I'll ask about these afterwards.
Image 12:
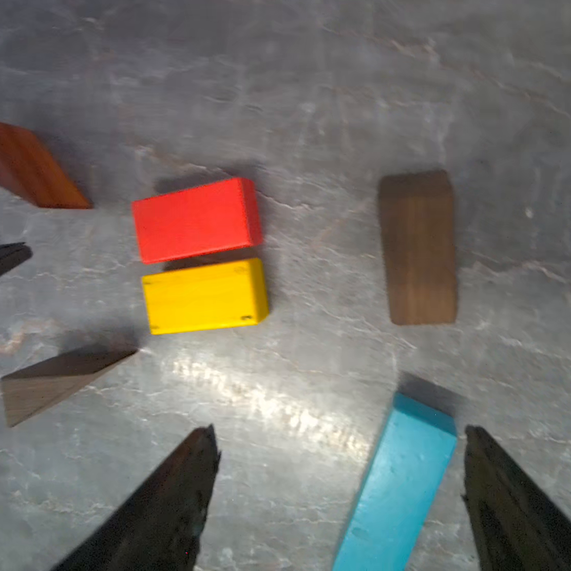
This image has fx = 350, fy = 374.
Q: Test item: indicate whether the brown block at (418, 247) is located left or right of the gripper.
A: right
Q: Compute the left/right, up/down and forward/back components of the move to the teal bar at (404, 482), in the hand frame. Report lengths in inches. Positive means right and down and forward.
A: [1.2, 2.5, 1.3]
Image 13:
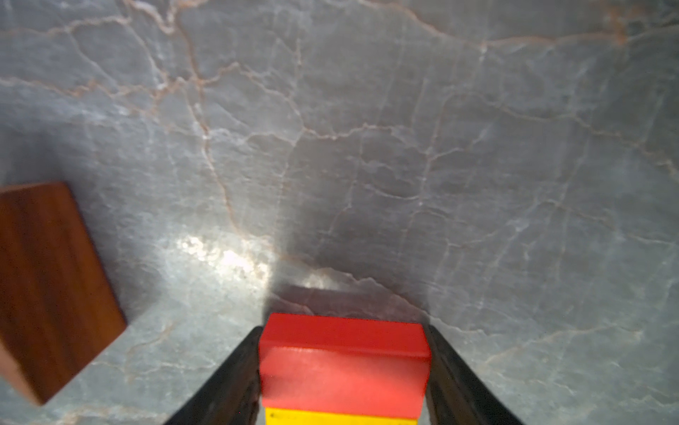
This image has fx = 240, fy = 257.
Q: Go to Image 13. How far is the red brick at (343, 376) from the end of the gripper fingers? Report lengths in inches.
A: 0.6
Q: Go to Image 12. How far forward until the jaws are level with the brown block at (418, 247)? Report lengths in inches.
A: 2.6
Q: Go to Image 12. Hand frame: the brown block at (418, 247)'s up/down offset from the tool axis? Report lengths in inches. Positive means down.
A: -1.1
